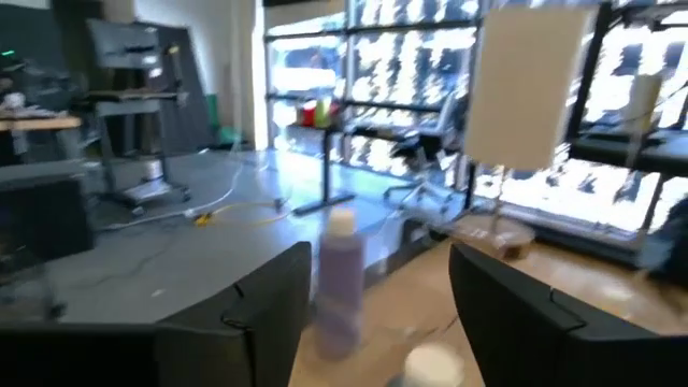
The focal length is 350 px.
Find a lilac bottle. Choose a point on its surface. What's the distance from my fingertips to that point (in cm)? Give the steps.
Where the fingertips would meet: at (379, 257), depth ≈ 11.0 cm
Lilac bottle: at (340, 270), depth ≈ 34.7 cm
Forward = object depth - fingertip depth = 34.7 - 11.0 = 23.7 cm
Right of the fingertips ≈ -1.7 cm
Down from the fingertips ≈ 5.4 cm
Straight-line distance = √(forward² + right² + down²) = √(23.7² + (-1.7)² + 5.4²) = 24.4 cm
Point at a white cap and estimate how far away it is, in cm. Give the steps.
Pixel: (433, 366)
Edge pixels: (404, 364), (462, 364)
Span in pixels = 462 - 404 = 58 px
Real span ≈ 2.9 cm
Depth = focal length · real span / span in pixels = 350 · 2.9 / 58 = 17.5 cm
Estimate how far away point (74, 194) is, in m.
2.156
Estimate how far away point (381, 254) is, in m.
0.603
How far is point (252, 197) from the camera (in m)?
3.349
